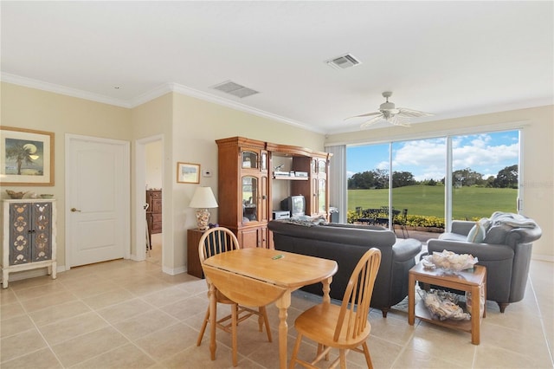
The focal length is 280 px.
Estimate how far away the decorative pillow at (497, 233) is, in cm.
285.0
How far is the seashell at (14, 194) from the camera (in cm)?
349.0
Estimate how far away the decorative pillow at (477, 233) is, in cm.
300.7
